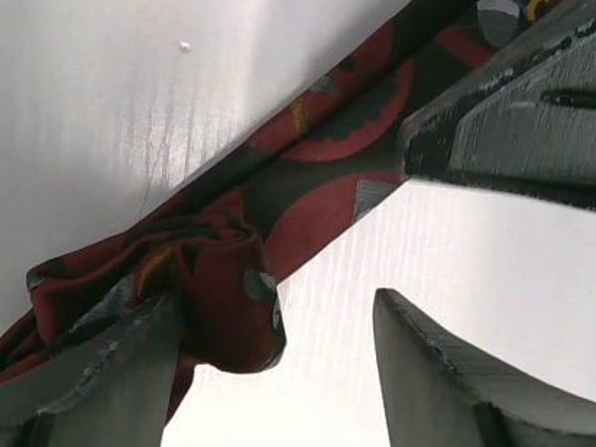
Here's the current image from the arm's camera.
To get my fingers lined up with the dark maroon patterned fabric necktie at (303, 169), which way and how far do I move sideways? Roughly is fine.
Right by 10 millimeters.

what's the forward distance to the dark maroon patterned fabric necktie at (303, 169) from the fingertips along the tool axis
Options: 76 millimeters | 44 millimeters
44 millimeters

